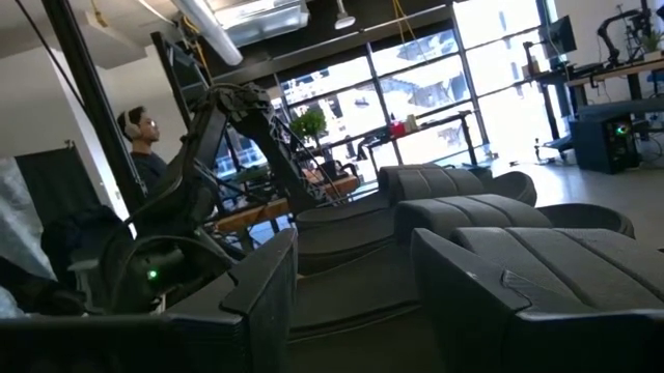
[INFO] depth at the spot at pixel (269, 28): 383.0 cm.
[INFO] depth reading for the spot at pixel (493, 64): 388.8 cm.
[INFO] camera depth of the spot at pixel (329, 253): 28.9 cm.
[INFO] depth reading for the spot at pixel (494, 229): 15.2 cm.
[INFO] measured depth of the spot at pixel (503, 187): 30.6 cm.
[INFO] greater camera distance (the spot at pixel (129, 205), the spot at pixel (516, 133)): The spot at pixel (516, 133).
